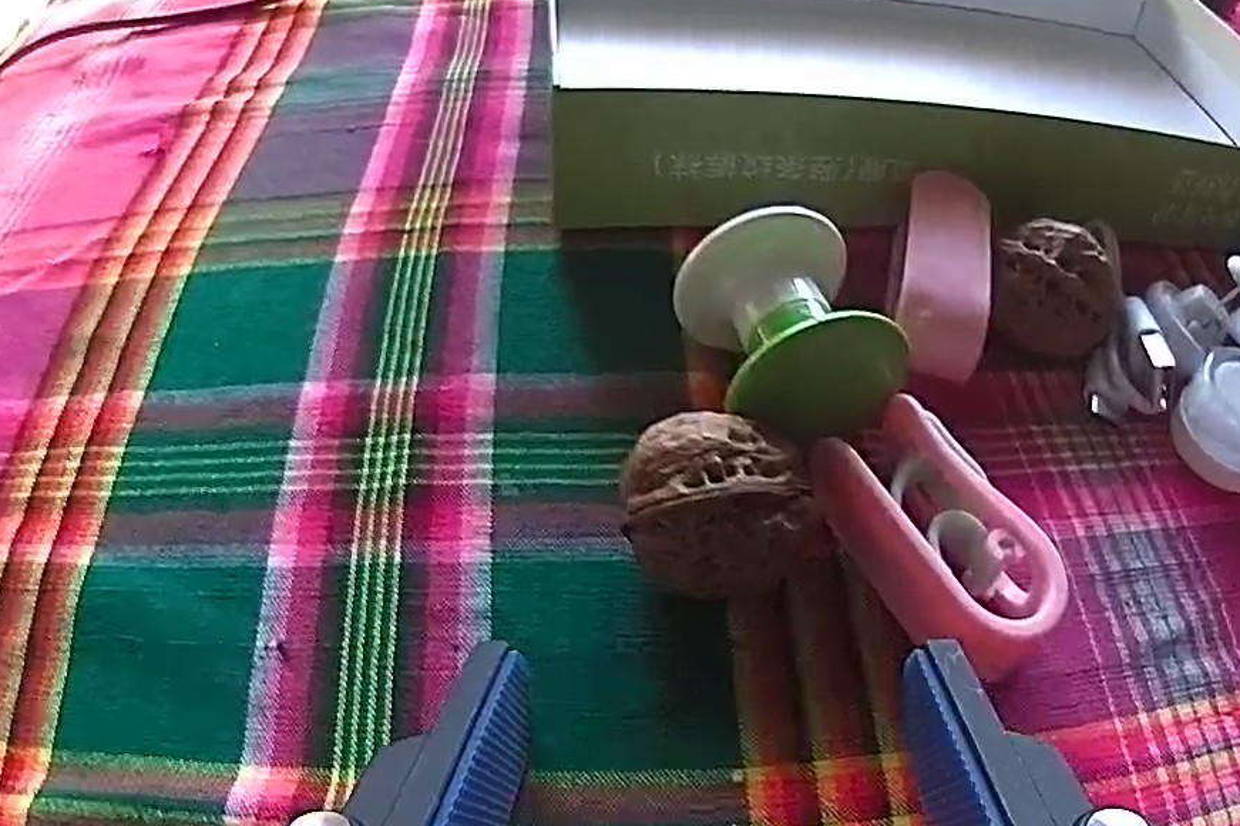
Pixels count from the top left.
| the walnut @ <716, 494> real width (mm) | 28 |
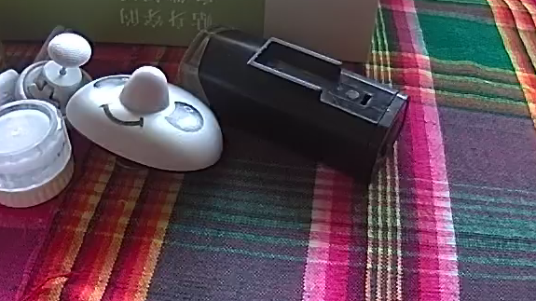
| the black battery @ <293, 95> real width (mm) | 28 |
